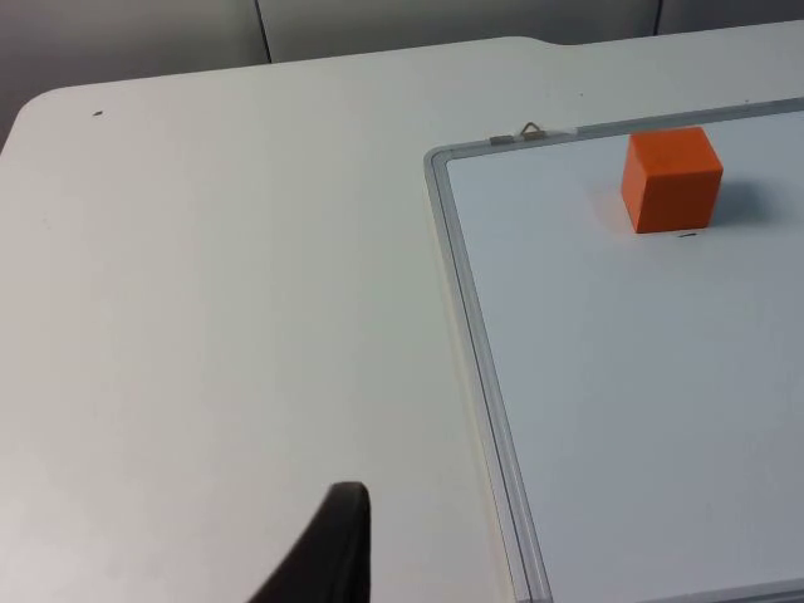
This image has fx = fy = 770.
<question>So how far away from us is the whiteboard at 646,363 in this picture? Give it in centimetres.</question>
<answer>46 centimetres.</answer>
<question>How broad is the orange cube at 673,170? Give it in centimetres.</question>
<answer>7 centimetres.</answer>
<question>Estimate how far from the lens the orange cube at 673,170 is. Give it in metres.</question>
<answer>0.50 metres.</answer>
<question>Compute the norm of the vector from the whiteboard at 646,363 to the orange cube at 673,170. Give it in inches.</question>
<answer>5 inches.</answer>
